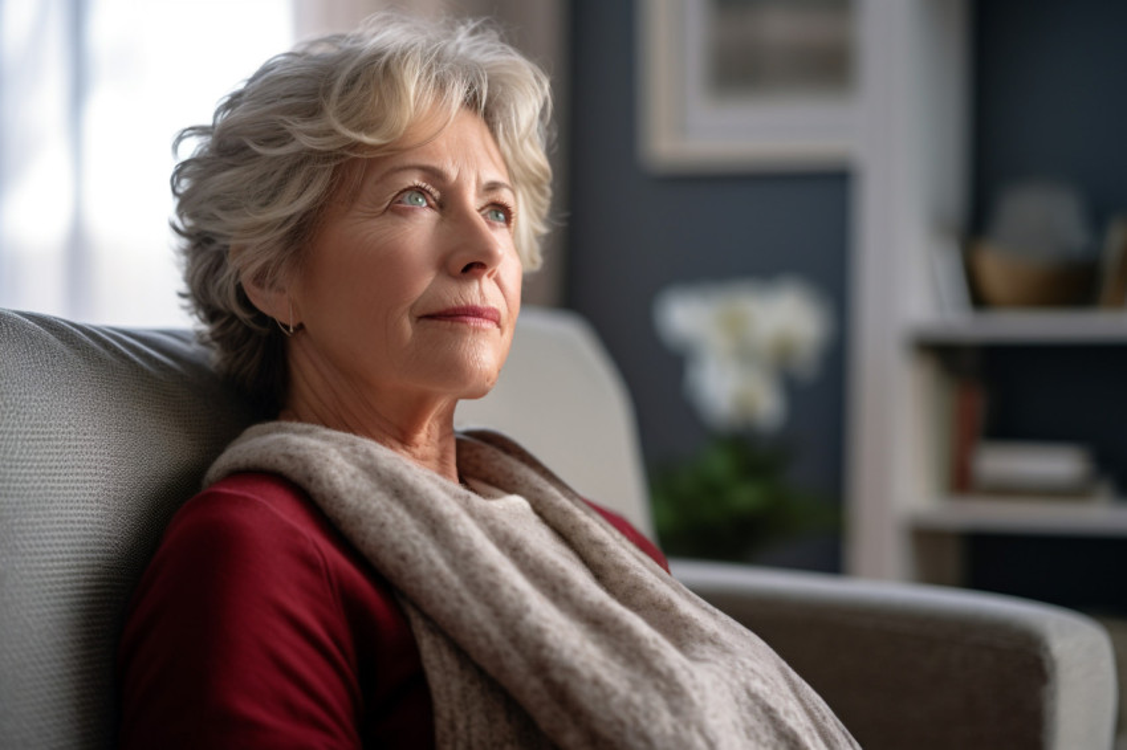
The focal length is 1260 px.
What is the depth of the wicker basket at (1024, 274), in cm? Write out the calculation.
Endpoints: (969, 269), (1092, 292)
Real size ~ 26.5 cm
Size in the image = sqrt((1092 - 969)**2 + (292 - 269)**2) = 125 px
Depth = focal length * real size / size in the image = 1260 * 26.5 / 125 = 267.1 cm
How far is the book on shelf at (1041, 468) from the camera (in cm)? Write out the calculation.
Endpoints: (969, 475), (1107, 479)
Real size ~ 29.2 cm
Size in the image = sqrt((1107 - 969)**2 + (479 - 475)**2) = 138 px
Depth = focal length * real size / size in the image = 1260 * 29.2 / 138 = 266.6 cm
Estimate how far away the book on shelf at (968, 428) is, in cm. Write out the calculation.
Endpoints: (972, 378), (963, 492)
Real size ~ 25.0 cm
Size in the image = sqrt((972 - 963)**2 + (492 - 378)**2) = 114 px
Depth = focal length * real size / size in the image = 1260 * 25.0 / 114 = 276.3 cm
